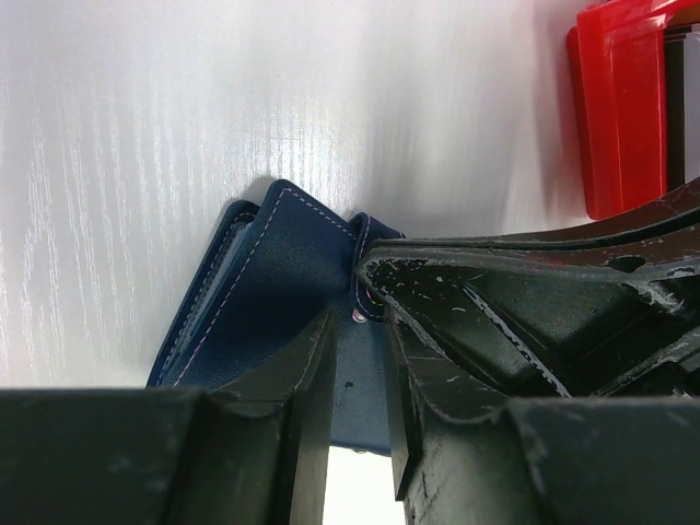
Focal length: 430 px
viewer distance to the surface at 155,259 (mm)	129
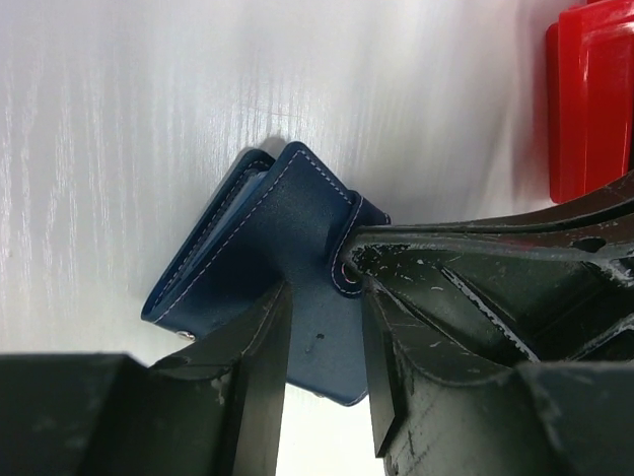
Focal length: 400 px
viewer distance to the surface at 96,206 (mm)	122
